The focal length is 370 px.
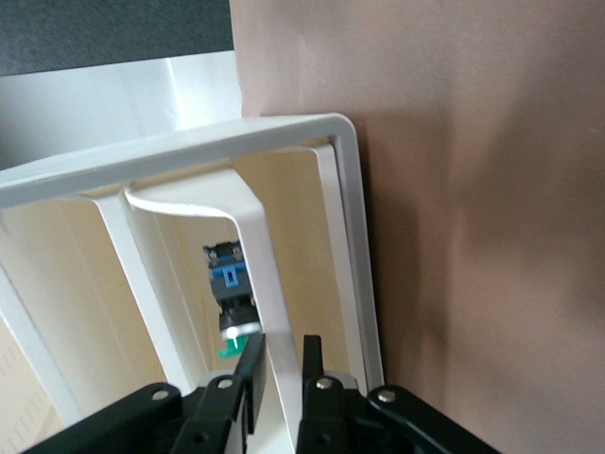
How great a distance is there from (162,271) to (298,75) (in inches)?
8.39

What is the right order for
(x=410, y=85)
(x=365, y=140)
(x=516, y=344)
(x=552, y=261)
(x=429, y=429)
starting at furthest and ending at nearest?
(x=365, y=140) → (x=410, y=85) → (x=516, y=344) → (x=552, y=261) → (x=429, y=429)

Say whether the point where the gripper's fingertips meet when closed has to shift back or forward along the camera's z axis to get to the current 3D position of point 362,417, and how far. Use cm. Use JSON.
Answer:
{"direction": "back", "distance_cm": 5.5}

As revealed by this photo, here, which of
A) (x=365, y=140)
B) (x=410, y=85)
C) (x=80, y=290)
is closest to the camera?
(x=410, y=85)

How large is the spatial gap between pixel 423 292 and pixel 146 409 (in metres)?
0.162

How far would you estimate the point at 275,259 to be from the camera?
6.25 inches

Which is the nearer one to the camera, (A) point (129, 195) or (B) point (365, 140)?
(A) point (129, 195)

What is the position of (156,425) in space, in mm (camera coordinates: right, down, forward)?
(-43, 55, 104)

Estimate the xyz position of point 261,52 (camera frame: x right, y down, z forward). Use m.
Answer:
(-0.054, -0.220, 0.450)

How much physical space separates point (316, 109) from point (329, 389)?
0.832 ft

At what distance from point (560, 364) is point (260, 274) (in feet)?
0.394

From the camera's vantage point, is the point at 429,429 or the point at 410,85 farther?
the point at 410,85

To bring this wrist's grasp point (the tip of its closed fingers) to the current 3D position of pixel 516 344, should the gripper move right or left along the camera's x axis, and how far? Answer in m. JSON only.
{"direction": "right", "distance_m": 0.099}

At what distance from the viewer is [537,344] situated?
143mm

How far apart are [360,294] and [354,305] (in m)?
0.013

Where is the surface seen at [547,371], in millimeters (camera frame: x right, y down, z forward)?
(94, 54, 141)

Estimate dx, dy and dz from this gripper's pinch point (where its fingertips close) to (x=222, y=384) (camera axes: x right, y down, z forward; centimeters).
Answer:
(-1.6, -1.3, -4.7)

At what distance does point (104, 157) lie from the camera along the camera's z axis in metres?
0.245

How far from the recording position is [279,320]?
16.6cm

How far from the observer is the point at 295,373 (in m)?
0.171

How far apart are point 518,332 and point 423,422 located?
0.078 meters

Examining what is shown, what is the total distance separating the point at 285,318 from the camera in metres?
0.166

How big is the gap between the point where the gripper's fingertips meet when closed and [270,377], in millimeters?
102

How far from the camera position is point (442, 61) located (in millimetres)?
157

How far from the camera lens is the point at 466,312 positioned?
181 millimetres

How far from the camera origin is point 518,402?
0.160 m

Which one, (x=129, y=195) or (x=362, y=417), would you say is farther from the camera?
(x=129, y=195)
